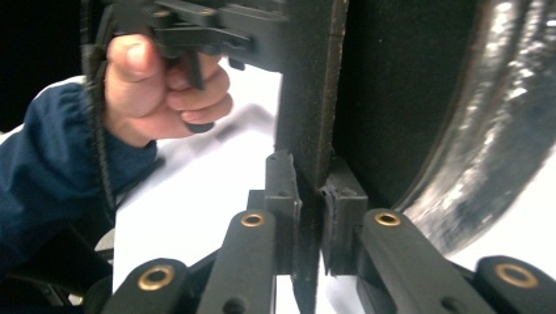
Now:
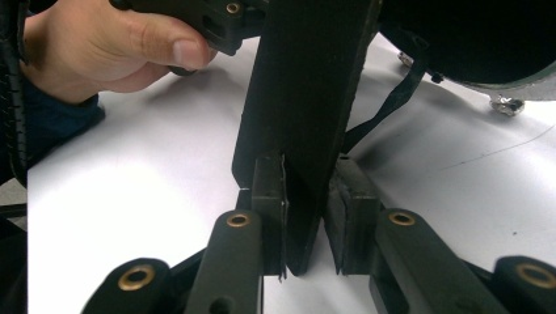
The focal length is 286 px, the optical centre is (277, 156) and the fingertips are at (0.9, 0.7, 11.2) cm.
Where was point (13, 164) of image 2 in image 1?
[107, 211]
